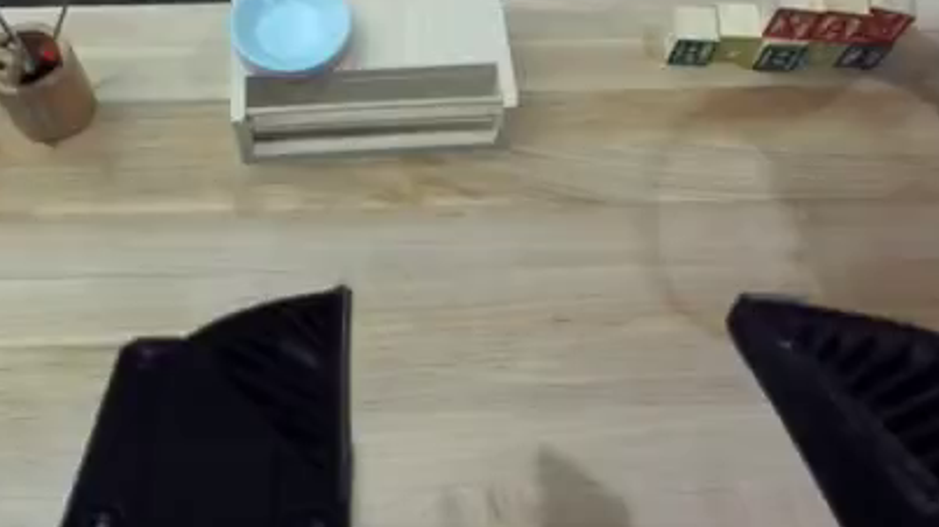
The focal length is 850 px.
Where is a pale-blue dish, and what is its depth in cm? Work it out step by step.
Location: (292, 15)
Edge pixels: (231, 25), (350, 25)
Size in the image = 350 - 231 = 119 px
Real size ≈ 7.8 cm
Distance = focal length · real size / size in the image = 850 · 7.8 / 119 = 55.7 cm
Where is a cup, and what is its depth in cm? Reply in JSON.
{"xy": [47, 103], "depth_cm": 56.5}
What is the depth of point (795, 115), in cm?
60.2
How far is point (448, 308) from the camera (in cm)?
54.2
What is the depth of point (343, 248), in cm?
56.1
